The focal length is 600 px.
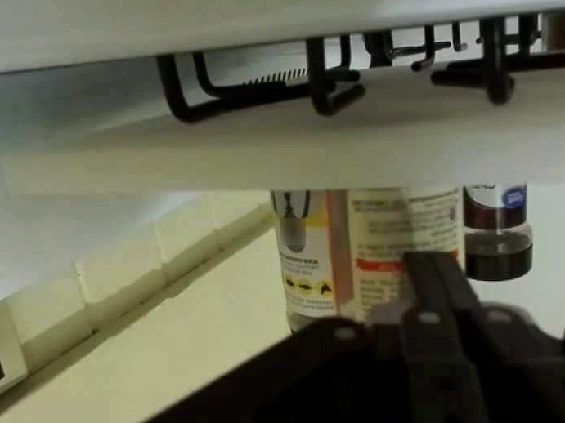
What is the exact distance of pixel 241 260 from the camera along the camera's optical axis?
556 mm

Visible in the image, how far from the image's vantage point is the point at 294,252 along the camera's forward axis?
0.329 m

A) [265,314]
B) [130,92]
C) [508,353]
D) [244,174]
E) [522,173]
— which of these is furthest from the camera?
[265,314]

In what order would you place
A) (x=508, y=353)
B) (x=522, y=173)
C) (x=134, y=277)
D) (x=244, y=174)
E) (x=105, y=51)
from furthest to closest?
(x=134, y=277)
(x=105, y=51)
(x=244, y=174)
(x=522, y=173)
(x=508, y=353)

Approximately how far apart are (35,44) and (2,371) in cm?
21.5

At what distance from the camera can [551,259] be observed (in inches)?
32.14

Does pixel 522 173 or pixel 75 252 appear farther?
pixel 75 252

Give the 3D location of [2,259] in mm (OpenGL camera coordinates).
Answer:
(-126, -22, -278)

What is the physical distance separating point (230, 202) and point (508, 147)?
0.443 m

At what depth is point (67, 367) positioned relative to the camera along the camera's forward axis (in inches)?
14.90

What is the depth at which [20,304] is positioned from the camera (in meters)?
0.364

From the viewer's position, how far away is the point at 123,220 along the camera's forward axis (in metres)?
0.364

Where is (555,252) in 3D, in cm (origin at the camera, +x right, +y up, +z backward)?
(37.9, -5.7, -81.2)

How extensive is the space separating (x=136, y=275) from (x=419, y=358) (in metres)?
0.380

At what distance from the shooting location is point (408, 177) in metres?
0.151

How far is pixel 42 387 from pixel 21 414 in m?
0.018

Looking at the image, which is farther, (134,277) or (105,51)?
(134,277)

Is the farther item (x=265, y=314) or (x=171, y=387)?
(x=265, y=314)

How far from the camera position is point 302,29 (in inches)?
6.42

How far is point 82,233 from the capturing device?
0.330 metres

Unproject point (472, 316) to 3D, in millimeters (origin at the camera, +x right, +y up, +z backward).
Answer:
(41, -23, -126)

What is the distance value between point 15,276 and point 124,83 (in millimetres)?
110

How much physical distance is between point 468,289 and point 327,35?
0.254 ft
